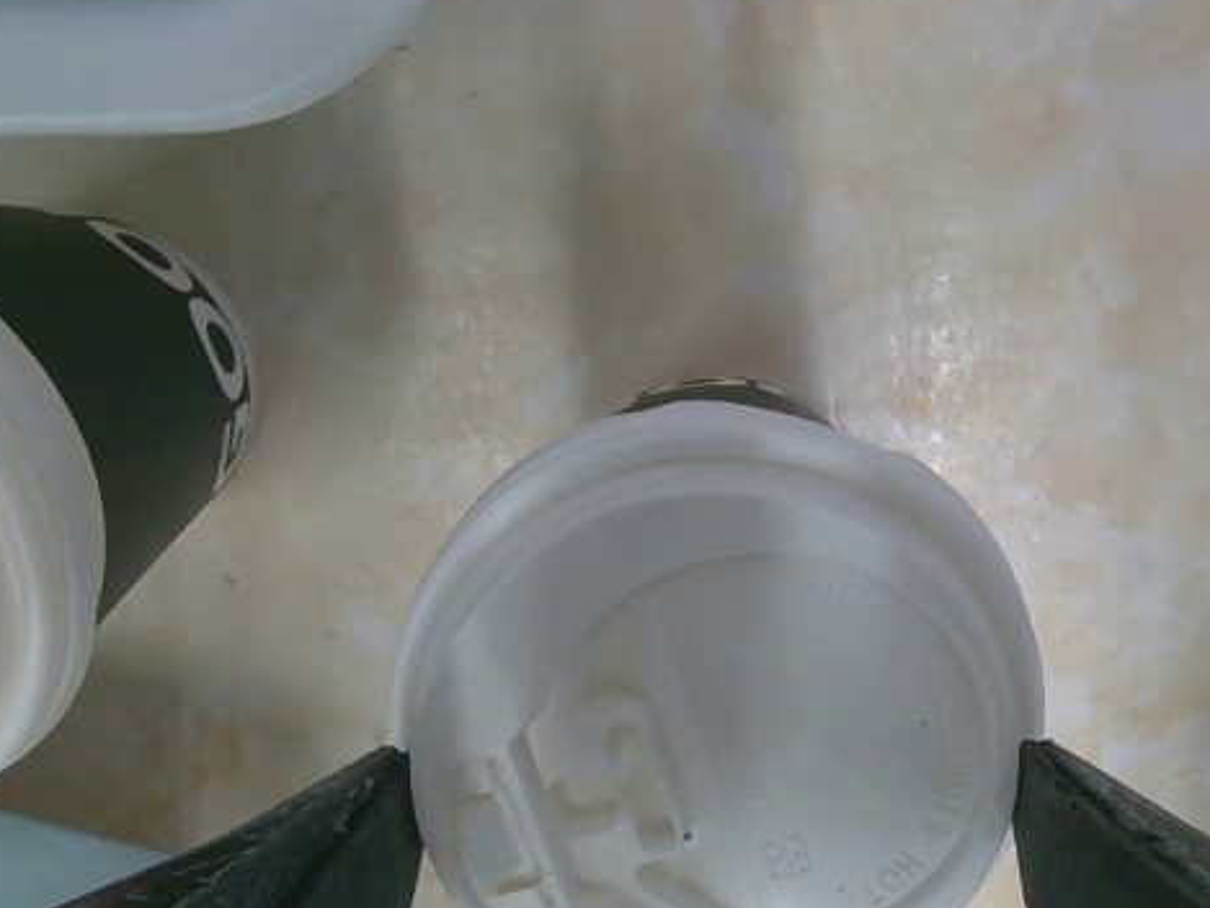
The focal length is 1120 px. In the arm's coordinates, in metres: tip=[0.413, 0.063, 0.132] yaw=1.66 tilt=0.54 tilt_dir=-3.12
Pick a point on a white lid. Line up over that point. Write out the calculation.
White lid: at (718, 669)
Spot straight below the gripper: (717, 765)
Error right in the image ~ 0.000 m
Error up in the image ~ 0.016 m
Image right, in the arm's axes = (cos(yaw), sin(yaw)) = (cos(1.66), sin(1.66)) = (-0.089, 0.996)
Image up, in the arm's axes = (-sin(yaw), cos(yaw)) = (-0.996, -0.089)
Move = error right * image right + error up * image up = 0.000 * (-0.089, 0.996) + 0.016 * (-0.996, -0.089) = (-0.016, -0.001) m
New position = tip + move = (0.413, 0.063) + (-0.016, -0.001) = (0.397, 0.062) m
Length of the move = sqrt((-0.016)**2 + (-0.001)**2) = 0.016 m
Lined up to begin with (within 0.02 m)? 0.016 < 0.02, so yes
